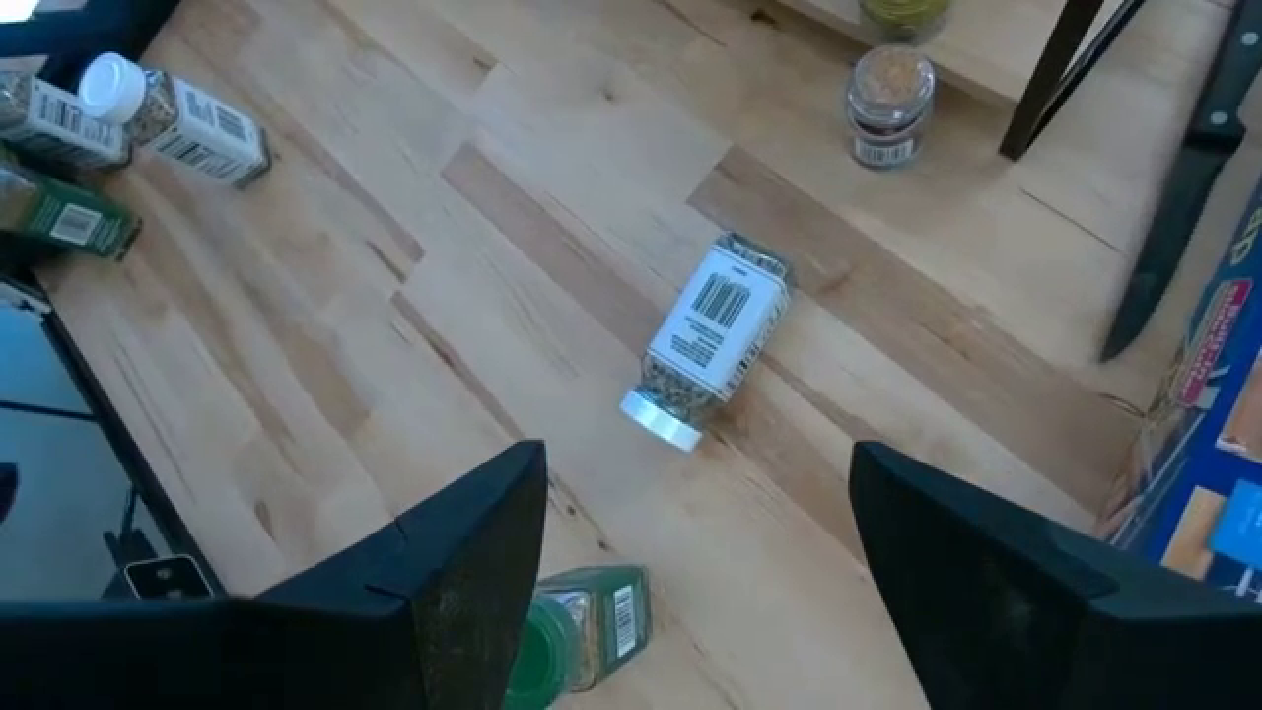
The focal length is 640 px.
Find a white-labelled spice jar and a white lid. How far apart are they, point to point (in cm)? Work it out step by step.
White-labelled spice jar: at (892, 87), depth ≈ 29.0 cm
White lid: at (673, 430), depth ≈ 31.5 cm
Gap in the image plane ≈ 18.8 cm
Depth gap = 31.5 - 29.0 = 2.5 cm
Straight-line distance = √(gap in the image plane² + depth gap²) = √(18.8² + 2.5²) = 19.0 cm
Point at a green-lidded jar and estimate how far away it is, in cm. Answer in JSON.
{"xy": [588, 620], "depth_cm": 27.1}
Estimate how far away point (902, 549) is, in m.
0.088
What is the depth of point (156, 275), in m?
0.519
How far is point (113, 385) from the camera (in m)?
0.515
